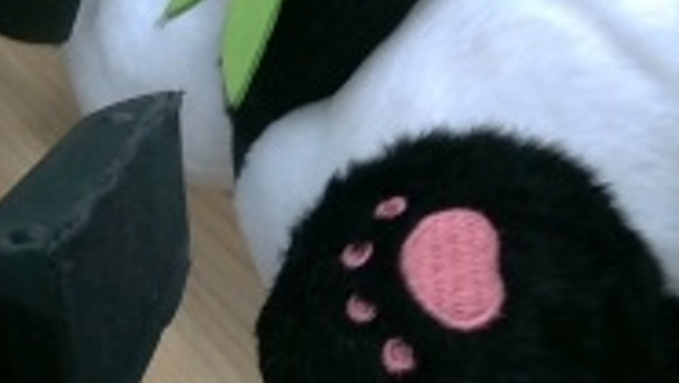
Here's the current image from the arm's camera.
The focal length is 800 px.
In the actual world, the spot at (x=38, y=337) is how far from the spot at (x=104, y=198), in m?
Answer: 0.013 metres
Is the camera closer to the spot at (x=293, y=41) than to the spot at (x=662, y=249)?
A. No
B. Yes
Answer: A.
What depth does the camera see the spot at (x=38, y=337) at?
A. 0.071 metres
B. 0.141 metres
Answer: A.
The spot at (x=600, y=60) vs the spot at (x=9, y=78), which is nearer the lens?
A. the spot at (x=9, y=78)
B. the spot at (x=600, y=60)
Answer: B.
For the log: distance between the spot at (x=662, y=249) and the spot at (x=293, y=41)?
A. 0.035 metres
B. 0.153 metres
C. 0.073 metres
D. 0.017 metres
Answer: C.
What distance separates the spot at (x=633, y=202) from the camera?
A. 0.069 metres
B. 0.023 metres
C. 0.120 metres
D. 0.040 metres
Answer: C.
